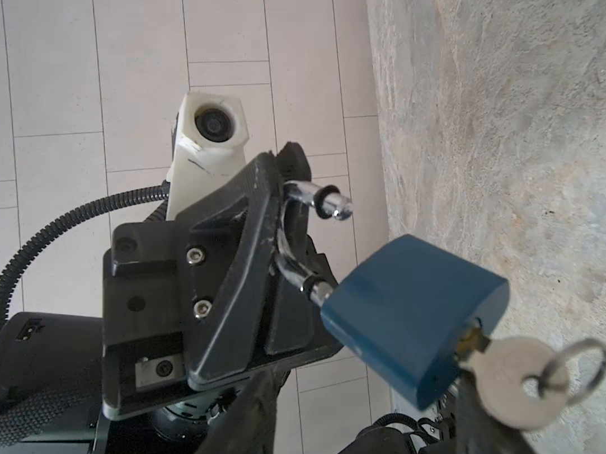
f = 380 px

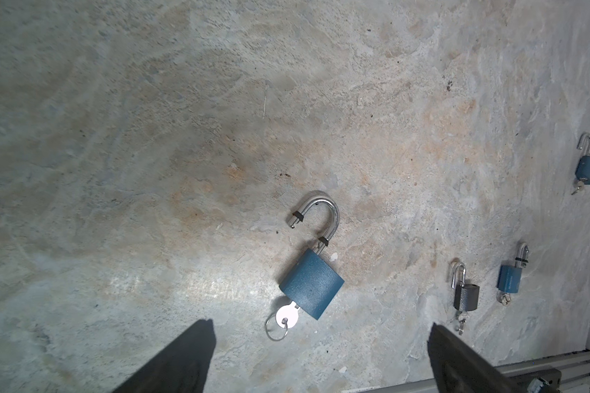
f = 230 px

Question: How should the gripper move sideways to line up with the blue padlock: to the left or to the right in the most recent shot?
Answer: Right

